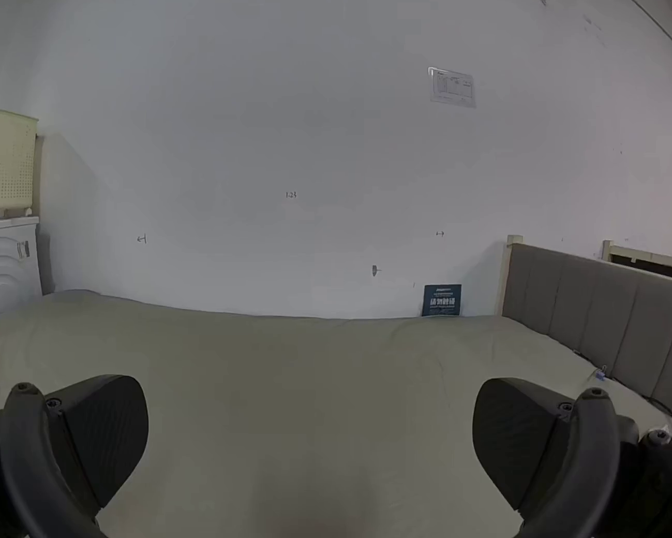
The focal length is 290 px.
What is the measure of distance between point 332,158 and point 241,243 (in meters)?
0.47

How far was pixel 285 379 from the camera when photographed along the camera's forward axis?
66.9 centimetres

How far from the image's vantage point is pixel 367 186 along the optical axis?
1.08 m

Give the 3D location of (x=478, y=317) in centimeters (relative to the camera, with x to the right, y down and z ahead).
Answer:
(58.6, 20.8, 112.5)

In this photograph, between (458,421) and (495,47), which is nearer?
(458,421)

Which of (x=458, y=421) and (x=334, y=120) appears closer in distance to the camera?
(x=458, y=421)

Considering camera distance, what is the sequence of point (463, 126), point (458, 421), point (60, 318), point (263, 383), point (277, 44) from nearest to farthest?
point (458, 421) < point (263, 383) < point (60, 318) < point (277, 44) < point (463, 126)

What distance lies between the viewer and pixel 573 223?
120.4 cm

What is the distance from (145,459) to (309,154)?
1032mm

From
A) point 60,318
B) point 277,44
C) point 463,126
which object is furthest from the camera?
point 463,126

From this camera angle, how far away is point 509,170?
111.7 centimetres

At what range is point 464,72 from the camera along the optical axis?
3.317 feet

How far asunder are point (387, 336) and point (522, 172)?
952 millimetres

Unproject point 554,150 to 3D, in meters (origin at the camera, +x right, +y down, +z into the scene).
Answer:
(1.096, -0.540, 1.119)

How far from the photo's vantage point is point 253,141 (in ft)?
3.29

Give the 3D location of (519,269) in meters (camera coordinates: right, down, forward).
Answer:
(0.731, 0.020, 1.032)

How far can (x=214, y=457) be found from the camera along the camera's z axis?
0.40 metres

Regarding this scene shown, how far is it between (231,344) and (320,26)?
123.9cm

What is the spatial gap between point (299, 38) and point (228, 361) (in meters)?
1.19

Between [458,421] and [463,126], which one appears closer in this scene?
[458,421]

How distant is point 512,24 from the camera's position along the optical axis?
0.96 metres

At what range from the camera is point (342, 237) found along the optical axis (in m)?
1.11

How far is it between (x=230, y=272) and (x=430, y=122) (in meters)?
1.00
